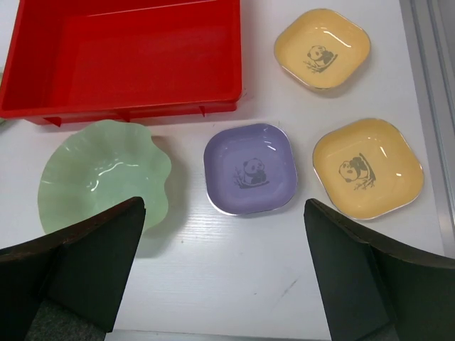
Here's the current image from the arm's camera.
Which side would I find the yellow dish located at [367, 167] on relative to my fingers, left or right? My answer: right.
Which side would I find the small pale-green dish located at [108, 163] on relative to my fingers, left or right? My answer: left.
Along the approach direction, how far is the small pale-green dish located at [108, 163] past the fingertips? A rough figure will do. 25 cm more.
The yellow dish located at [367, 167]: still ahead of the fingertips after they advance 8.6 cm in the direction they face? yep
